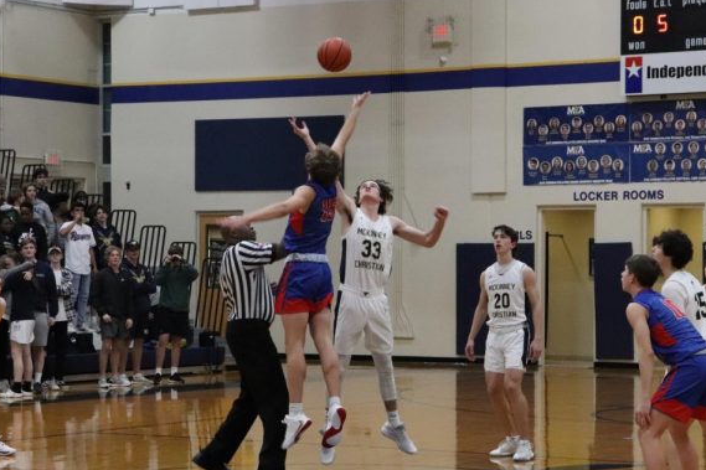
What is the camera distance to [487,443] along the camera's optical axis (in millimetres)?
12939

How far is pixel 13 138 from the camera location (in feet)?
86.6

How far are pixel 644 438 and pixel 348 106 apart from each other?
18121 millimetres

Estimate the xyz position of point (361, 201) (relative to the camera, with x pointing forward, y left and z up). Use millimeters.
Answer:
(10604, -66, 254)

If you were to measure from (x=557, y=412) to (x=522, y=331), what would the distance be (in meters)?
4.78

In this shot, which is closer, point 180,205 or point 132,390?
point 132,390

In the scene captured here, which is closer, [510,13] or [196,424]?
[196,424]

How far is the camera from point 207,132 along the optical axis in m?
27.5

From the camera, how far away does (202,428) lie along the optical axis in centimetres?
1433

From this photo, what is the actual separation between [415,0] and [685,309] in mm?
16633

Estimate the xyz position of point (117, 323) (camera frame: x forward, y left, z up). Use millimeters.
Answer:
(19477, 3283, -1227)

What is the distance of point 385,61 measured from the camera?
25917mm

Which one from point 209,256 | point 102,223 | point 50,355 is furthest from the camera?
point 209,256

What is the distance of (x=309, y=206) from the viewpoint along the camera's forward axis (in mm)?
9850

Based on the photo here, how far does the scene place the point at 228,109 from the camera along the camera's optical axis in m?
27.3

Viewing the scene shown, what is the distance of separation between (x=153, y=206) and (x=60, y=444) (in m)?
15.3

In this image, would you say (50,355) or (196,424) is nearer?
(196,424)

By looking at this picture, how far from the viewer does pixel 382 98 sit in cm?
2593

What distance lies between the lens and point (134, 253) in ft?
66.8

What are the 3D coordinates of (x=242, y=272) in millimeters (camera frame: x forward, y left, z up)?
(9928, 784, -265)

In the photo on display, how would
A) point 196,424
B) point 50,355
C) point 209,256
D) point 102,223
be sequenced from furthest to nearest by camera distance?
point 209,256, point 102,223, point 50,355, point 196,424

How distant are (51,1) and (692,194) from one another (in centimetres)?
1263

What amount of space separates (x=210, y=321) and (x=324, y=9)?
632cm
